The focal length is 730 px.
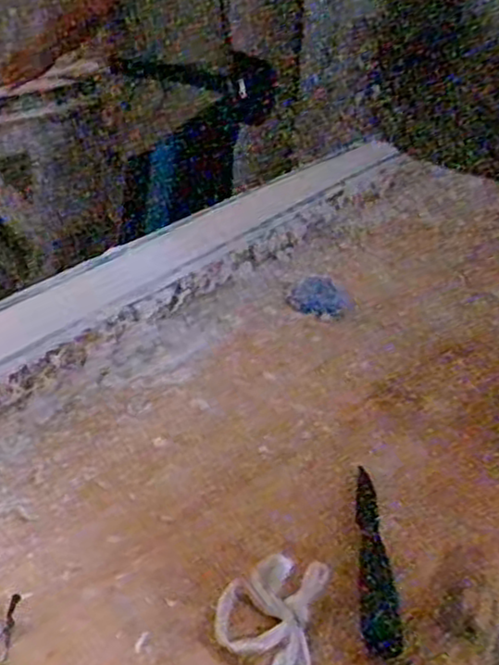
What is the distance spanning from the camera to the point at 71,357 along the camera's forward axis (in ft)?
2.495

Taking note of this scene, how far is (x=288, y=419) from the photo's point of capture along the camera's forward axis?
770 mm

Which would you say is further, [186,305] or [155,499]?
[186,305]

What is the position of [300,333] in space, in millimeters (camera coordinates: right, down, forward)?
(64, 1, 927)

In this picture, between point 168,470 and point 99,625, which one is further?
point 168,470

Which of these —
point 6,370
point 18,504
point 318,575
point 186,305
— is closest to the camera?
point 318,575

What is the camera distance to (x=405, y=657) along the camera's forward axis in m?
0.527

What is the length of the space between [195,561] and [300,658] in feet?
0.387

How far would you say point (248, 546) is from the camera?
1.951ft

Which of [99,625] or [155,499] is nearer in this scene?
[99,625]

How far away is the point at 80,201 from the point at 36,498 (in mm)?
1231

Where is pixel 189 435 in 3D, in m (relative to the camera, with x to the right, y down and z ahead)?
(-0.059, 0.101, 0.718)

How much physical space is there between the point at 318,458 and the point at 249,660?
25.4 cm

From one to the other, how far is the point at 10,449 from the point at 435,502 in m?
0.392

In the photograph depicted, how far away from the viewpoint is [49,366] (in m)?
0.744

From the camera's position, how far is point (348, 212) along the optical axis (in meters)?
1.209

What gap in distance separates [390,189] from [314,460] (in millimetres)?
628

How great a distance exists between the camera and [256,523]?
0.617 metres

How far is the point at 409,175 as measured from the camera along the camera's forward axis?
3.681ft

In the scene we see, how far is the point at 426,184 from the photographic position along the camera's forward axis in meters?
1.106

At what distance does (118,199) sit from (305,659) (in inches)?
55.21

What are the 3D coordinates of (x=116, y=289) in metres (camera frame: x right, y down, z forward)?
(-0.155, -0.050, 0.845)

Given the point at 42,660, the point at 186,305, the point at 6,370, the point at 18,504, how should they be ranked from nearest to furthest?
the point at 42,660
the point at 18,504
the point at 6,370
the point at 186,305
